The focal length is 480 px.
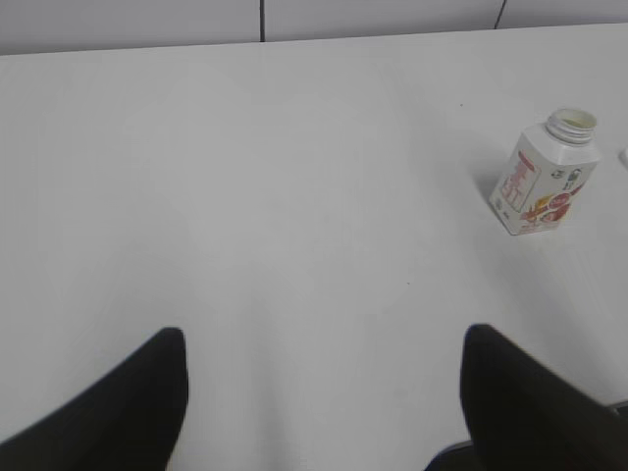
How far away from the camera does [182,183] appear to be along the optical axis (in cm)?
48.8

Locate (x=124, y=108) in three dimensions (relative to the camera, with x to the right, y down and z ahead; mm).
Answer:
(-222, -130, 567)

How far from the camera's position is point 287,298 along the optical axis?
40.5cm

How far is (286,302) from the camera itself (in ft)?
1.318

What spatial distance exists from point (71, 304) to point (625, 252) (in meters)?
0.496

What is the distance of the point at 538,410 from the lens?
0.084 m

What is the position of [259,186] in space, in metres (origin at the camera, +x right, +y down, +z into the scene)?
(-0.056, -0.033, 0.493)

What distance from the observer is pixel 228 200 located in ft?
1.563

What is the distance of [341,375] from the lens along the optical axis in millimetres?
362

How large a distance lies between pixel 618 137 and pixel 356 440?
1.608ft

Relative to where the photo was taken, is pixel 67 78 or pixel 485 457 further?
pixel 67 78

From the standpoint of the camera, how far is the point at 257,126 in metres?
0.560

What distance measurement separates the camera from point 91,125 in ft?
1.782

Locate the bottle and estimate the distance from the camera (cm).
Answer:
(542,174), 42.2 cm

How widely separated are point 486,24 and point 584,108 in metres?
0.223

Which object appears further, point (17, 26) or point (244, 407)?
point (17, 26)

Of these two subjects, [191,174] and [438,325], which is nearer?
[438,325]

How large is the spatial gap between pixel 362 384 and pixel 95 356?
19.9cm
